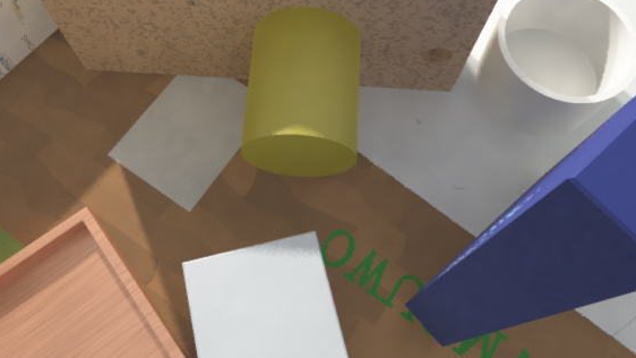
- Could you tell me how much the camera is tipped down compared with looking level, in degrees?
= 71
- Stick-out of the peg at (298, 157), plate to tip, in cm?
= 6.4
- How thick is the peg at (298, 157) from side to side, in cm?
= 5.3
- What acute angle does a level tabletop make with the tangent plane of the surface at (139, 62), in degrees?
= 90
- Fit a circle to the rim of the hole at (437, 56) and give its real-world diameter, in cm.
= 1.5
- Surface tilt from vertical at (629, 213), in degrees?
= 90
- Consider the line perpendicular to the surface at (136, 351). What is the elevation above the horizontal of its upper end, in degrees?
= 90
